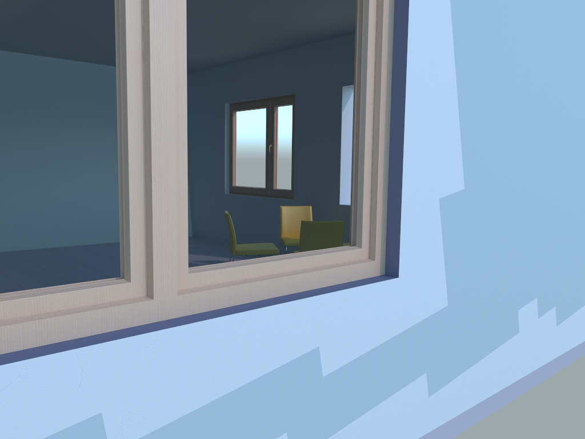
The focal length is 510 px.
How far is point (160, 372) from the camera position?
1.30 m

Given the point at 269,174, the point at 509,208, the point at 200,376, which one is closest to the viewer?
the point at 200,376

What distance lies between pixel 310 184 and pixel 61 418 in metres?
4.86

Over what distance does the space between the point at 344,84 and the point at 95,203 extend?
384cm

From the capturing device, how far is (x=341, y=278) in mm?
1819

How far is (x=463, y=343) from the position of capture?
2.30 meters

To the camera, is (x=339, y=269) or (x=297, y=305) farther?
(x=339, y=269)

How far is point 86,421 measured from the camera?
1.18 metres

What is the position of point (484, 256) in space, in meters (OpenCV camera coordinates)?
(0.90, 0.17, 2.36)

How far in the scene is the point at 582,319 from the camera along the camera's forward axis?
10.8 ft

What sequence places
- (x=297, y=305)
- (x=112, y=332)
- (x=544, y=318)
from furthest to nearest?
(x=544, y=318), (x=297, y=305), (x=112, y=332)

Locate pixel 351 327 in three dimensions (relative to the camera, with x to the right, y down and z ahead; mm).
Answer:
(208, 378, 1778)

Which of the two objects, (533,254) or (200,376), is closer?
(200,376)

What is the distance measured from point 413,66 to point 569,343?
227 centimetres

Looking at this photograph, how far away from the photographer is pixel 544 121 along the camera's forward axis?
266cm

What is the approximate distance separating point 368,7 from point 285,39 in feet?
12.8

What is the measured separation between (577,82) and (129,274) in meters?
2.75

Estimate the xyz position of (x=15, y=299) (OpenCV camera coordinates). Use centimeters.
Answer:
(-62, 18, 114)

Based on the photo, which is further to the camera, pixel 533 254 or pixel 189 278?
pixel 533 254

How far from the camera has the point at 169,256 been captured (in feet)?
4.45

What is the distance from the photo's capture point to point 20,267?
5.42m

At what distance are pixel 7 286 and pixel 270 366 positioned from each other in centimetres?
399

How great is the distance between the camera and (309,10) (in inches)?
177
